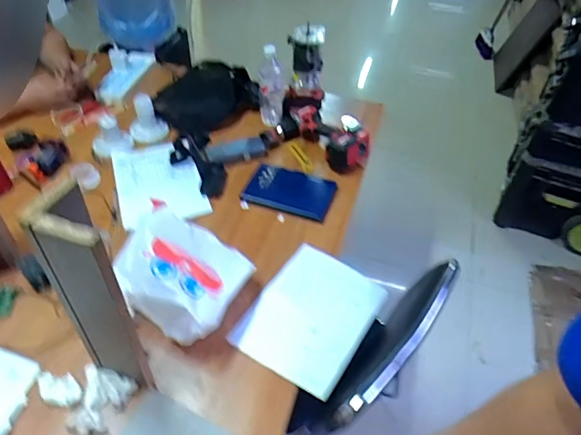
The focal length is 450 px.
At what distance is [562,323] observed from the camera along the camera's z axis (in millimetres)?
1645

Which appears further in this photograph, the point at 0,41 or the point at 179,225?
the point at 0,41

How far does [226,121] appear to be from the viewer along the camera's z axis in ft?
4.488

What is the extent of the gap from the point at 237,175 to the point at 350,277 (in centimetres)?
39.0

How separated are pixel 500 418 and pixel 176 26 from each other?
154.6cm

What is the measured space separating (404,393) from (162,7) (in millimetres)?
1514

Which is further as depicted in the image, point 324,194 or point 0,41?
point 0,41

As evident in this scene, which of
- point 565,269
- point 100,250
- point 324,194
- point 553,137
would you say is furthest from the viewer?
point 565,269

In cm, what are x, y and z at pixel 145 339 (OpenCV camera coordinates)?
(-28.1, 23.6, 85.9)

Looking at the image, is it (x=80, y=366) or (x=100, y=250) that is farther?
(x=80, y=366)

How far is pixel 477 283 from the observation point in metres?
1.781

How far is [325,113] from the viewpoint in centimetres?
131.0

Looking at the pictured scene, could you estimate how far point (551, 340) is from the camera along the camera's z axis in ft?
5.070

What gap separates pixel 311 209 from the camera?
41.87 inches

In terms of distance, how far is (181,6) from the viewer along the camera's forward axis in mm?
1517

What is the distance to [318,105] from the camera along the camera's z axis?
1.307m

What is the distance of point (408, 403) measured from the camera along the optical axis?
1.480m

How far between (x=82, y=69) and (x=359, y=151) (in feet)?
3.217

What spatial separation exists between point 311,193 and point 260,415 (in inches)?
20.53

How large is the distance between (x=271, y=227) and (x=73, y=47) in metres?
0.939

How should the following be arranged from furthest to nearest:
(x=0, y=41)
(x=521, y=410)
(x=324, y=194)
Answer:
(x=0, y=41), (x=324, y=194), (x=521, y=410)

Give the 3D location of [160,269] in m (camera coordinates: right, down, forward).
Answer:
(-0.228, 0.092, 0.784)

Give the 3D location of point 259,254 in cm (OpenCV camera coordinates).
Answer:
(-7.5, 8.8, 108.1)
